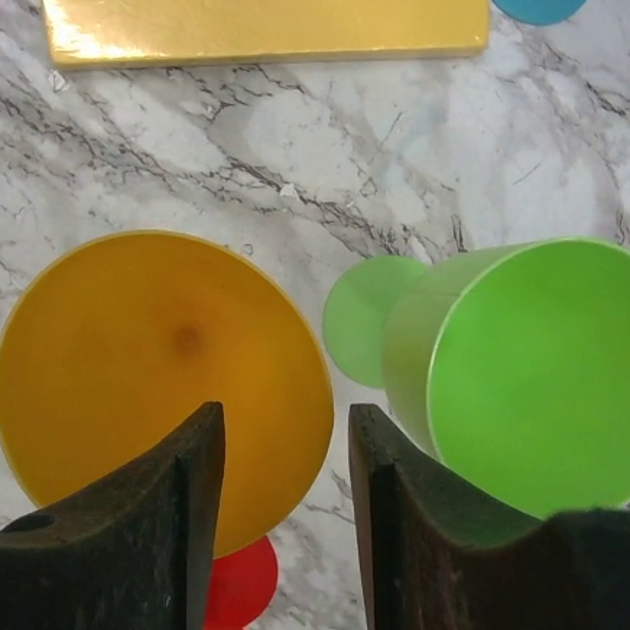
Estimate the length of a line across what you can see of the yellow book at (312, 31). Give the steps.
Actual size ≈ 21.5 cm
Opposite edges: (48, 31), (487, 31)
Size in pixels = 487 - 48 = 439 px
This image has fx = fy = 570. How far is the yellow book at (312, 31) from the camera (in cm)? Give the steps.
Distance = focal length · actual size / size in pixels = 570 · 21.5 / 439 = 27.9 cm
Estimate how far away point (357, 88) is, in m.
0.296
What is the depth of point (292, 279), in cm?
30.6
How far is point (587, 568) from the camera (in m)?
0.033
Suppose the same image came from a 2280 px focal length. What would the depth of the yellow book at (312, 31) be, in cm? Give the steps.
Distance = focal length · actual size / size in pixels = 2280 · 21.5 / 439 = 111.7 cm
